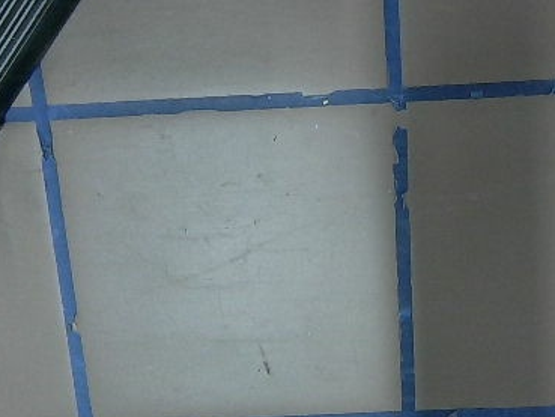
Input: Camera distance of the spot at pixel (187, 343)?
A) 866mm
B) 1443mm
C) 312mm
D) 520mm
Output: D
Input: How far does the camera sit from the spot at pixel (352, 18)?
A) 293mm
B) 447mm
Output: B
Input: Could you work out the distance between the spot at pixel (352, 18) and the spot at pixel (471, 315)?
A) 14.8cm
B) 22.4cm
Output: B
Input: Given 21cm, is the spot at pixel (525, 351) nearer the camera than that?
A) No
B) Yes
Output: A
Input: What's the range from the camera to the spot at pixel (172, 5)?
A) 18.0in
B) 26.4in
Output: A
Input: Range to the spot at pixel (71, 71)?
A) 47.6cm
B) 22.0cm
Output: A
